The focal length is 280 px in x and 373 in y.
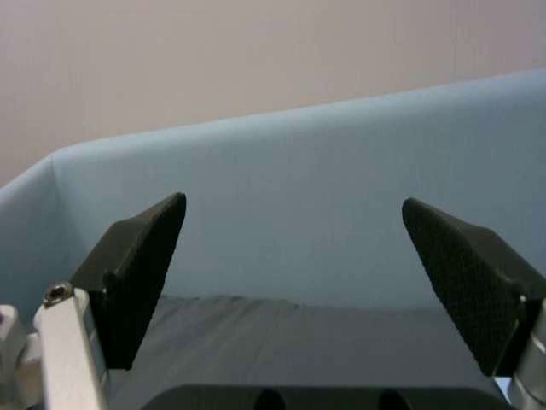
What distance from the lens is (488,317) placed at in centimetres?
8.3

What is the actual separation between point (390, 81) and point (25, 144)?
1269mm

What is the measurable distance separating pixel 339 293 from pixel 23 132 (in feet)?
3.922

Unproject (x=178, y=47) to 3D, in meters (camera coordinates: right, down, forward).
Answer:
(-0.260, -0.336, 0.777)

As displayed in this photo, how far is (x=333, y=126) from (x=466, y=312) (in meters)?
0.545

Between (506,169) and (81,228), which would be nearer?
(506,169)

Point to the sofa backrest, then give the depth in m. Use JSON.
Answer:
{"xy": [290, 197], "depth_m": 0.665}

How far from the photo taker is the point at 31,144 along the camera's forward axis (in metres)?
1.021

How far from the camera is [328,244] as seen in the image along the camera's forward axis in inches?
25.90

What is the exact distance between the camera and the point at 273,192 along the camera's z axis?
0.674 m

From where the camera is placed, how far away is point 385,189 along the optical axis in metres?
0.605

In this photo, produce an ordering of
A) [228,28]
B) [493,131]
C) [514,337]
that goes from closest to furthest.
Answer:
[514,337] < [493,131] < [228,28]

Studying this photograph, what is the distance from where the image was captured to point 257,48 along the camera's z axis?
28.67 inches

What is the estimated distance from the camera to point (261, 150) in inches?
26.06

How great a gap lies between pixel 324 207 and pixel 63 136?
94.1cm

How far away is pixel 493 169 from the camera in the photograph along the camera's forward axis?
0.545 meters

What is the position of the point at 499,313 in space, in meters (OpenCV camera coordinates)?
(0.066, 0.023, 0.079)
